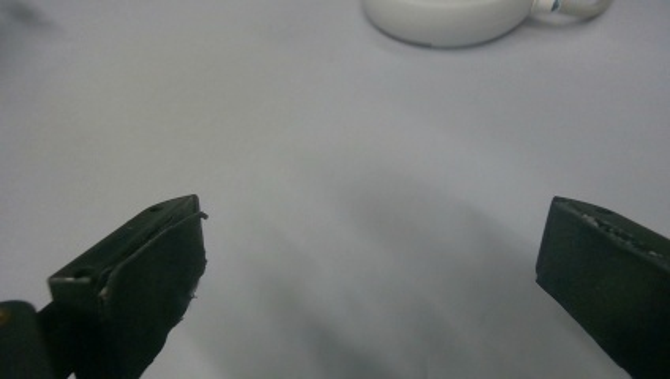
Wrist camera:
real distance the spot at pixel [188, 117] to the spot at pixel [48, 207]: 0.087 m
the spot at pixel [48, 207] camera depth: 0.180 m
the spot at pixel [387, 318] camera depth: 0.132 m
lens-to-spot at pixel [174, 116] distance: 0.210 m
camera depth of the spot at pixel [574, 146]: 0.168 m
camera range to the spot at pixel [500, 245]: 0.144 m
